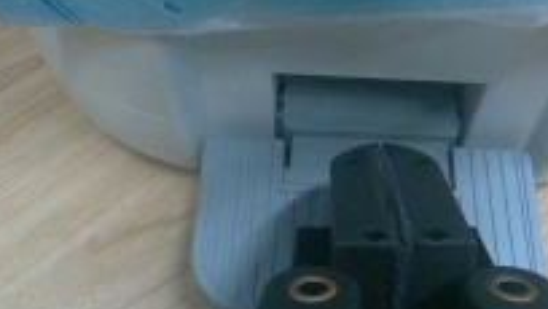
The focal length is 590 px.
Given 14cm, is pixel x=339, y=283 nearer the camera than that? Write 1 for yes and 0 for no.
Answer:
1
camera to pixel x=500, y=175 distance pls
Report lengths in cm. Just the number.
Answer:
11.7
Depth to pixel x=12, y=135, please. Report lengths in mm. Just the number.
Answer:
145
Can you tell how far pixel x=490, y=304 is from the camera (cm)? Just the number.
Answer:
6.5
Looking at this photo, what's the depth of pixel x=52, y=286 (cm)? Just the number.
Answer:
12.1
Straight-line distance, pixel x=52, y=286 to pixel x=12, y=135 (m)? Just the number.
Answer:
0.043
